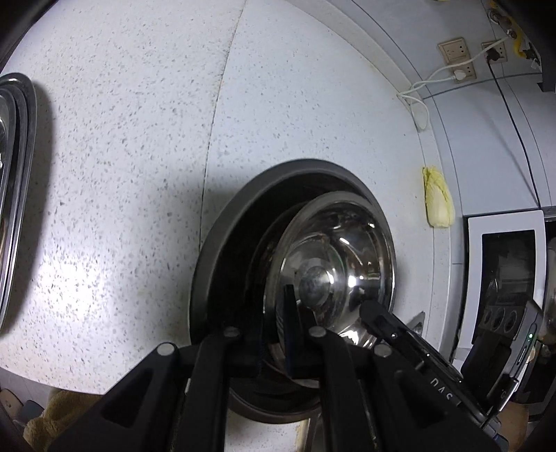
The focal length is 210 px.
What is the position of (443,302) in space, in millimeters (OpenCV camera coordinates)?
(444, 182, 416)

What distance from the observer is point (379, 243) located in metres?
0.160

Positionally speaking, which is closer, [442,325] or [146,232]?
[146,232]

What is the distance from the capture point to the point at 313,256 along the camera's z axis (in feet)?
0.539

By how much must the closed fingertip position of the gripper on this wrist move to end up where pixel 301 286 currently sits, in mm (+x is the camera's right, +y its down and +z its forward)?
(21, 6, 32)

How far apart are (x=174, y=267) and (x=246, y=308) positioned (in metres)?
0.065

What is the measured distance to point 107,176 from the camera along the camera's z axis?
0.347 ft

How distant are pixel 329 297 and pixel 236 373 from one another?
0.396ft

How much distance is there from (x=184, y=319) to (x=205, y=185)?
9.6 centimetres

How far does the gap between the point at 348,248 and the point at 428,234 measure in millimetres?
397

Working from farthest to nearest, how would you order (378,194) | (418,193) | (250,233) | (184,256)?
(418,193)
(378,194)
(184,256)
(250,233)

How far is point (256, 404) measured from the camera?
0.328ft

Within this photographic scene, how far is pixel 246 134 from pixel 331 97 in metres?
0.154

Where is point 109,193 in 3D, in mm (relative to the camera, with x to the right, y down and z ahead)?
(-108, -26, 107)

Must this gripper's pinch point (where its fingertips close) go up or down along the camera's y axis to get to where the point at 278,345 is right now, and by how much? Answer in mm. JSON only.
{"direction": "down", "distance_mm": 24}

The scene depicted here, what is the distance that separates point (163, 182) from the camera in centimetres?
12.9

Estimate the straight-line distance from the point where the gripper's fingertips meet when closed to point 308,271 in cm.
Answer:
4.3

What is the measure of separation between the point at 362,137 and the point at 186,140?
0.784 ft

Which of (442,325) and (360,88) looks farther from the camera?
(442,325)

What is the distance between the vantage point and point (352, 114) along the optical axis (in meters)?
0.258

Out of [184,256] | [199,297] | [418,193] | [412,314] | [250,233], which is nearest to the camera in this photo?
[199,297]

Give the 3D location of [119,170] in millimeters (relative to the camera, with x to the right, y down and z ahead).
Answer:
(-104, -42, 111)

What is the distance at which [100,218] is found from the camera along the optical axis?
0.339 ft

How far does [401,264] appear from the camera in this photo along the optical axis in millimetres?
310

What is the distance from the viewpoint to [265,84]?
178 mm

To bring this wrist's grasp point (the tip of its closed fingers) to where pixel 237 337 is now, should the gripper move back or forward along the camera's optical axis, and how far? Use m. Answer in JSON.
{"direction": "back", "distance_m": 0.056}

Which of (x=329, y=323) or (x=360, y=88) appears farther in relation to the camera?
(x=360, y=88)
